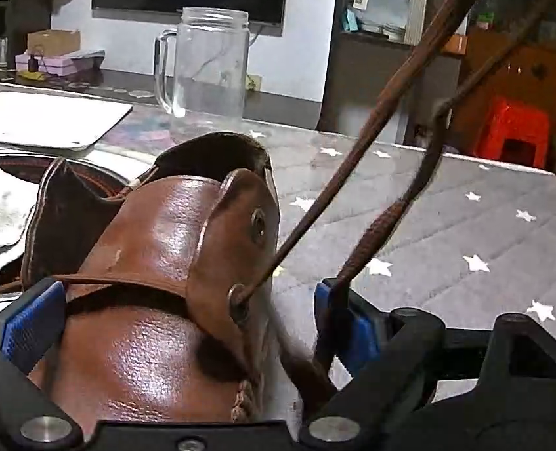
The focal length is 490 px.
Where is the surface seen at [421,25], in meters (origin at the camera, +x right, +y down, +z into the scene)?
(0.603, -0.774, 1.799)

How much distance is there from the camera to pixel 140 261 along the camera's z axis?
0.446 ft

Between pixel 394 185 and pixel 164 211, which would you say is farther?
pixel 394 185

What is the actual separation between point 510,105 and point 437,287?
6.450ft

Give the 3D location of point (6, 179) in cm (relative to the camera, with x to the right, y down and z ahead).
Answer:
(-20.4, -3.2, 33.1)

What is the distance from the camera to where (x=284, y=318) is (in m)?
0.266

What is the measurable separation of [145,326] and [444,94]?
2.288 m

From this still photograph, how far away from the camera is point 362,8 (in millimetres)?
1840

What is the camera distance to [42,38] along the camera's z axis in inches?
86.03

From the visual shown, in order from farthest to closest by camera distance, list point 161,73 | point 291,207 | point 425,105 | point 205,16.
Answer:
1. point 425,105
2. point 161,73
3. point 205,16
4. point 291,207

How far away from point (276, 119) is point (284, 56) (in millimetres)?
469

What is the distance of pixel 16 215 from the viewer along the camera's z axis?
0.897 feet

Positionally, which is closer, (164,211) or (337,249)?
(164,211)

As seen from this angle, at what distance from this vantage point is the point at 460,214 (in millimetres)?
432

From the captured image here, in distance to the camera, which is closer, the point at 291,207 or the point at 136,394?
the point at 136,394

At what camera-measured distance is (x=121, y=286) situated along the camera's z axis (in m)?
0.131

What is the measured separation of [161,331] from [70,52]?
2611 millimetres

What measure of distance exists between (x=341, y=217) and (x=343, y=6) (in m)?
1.688

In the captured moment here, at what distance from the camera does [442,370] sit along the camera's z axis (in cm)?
8.8

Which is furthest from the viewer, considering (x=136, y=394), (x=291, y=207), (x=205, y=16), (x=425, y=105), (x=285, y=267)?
(x=425, y=105)

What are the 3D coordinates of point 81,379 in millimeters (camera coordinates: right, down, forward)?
(-49, 41, 116)

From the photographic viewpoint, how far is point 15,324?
0.093 m

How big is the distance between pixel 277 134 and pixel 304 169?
0.107m
